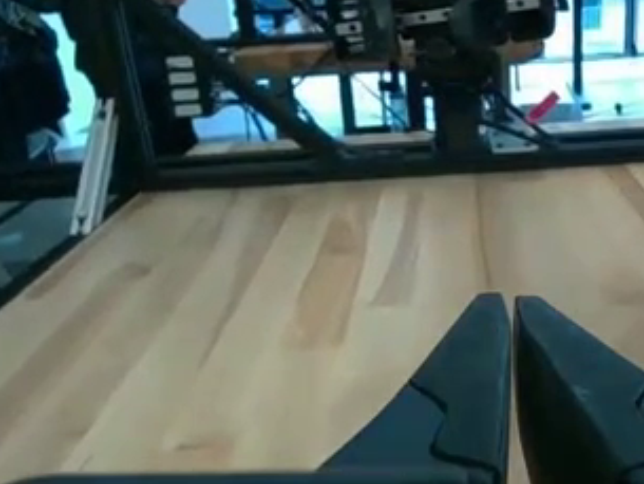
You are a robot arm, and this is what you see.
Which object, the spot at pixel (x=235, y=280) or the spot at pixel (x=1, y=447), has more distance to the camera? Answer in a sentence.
That's the spot at pixel (x=235, y=280).

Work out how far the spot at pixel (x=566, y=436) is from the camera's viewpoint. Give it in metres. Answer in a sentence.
I'd estimate 0.071 m.

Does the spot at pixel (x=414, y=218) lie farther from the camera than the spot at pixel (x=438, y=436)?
yes

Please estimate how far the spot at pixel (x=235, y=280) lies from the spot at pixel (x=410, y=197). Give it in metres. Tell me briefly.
Somewhere around 0.204 m.

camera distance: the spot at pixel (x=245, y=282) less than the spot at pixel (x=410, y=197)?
yes

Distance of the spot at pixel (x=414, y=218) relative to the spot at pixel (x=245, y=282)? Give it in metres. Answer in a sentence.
That's roughly 0.170 m.

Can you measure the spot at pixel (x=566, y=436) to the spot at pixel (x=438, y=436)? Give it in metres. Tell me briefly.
roughly 0.017 m

